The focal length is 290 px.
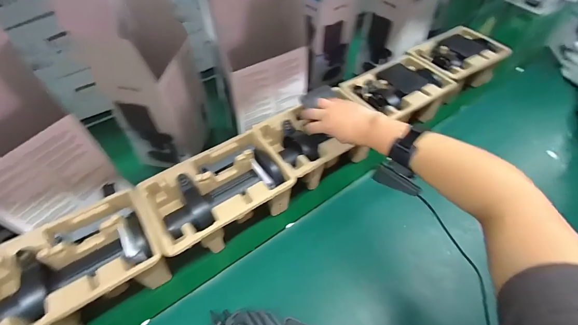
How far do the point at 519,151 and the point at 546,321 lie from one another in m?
0.844

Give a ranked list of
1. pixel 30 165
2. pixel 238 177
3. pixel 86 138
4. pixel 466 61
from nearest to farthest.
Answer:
pixel 30 165, pixel 86 138, pixel 238 177, pixel 466 61

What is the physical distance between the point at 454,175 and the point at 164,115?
45.8cm

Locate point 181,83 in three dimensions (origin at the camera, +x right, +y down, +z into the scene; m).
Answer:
(-0.195, -0.143, 0.532)

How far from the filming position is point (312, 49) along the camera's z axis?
0.719 metres

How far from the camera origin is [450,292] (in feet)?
1.567

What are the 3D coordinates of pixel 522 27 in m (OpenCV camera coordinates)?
(0.906, -0.522, 1.138)

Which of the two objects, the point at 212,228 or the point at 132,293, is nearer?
the point at 212,228

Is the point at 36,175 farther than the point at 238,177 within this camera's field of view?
No

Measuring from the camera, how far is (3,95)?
1.343 ft

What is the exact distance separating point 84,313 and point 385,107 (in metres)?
0.641

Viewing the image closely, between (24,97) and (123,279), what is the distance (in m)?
0.310

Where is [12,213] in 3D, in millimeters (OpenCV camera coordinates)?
(-371, 69, 395)

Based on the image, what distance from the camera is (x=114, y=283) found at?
1.271 feet

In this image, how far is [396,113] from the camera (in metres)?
0.598

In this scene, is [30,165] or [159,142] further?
[159,142]

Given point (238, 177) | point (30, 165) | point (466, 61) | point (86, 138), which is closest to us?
point (30, 165)

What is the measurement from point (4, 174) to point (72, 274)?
0.162 meters

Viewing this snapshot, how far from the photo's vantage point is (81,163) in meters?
0.443

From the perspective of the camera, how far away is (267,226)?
1.877ft

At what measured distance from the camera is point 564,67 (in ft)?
2.770

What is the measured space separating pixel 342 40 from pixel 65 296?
72.8 cm

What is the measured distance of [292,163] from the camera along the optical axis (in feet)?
1.791
